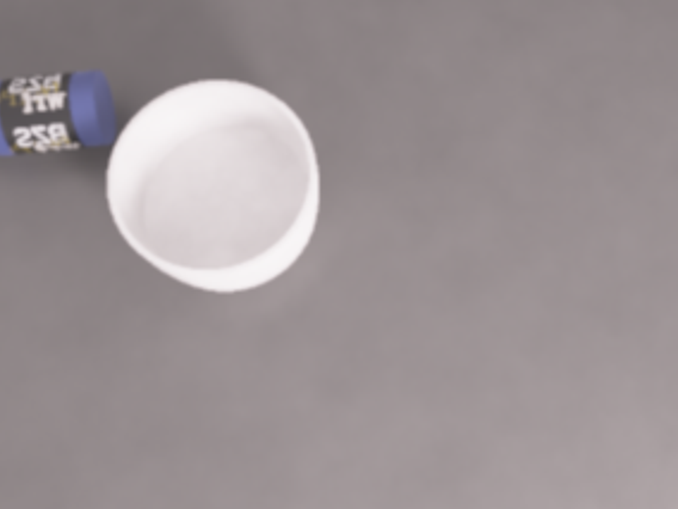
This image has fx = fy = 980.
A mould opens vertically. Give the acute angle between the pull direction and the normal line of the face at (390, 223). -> approximately 0°
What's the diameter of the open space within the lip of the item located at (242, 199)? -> approximately 12.1 cm
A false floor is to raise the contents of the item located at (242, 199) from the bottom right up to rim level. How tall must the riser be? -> approximately 5.3 cm
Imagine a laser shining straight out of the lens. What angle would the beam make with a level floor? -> approximately 73°
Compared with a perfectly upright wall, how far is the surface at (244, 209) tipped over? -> approximately 90°
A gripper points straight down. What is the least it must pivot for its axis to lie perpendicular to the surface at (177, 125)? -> approximately 83°
